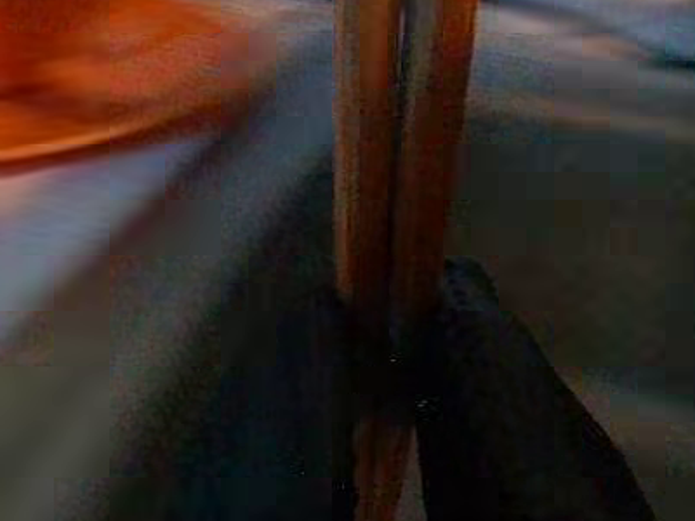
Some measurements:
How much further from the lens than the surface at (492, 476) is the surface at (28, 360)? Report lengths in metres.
0.085m
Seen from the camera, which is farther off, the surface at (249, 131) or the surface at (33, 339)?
the surface at (249, 131)
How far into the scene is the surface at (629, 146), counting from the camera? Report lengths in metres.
0.306m
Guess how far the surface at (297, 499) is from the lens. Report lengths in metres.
0.060m
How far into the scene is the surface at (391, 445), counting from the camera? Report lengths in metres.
0.098m
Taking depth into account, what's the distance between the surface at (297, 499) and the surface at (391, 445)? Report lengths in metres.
0.040m
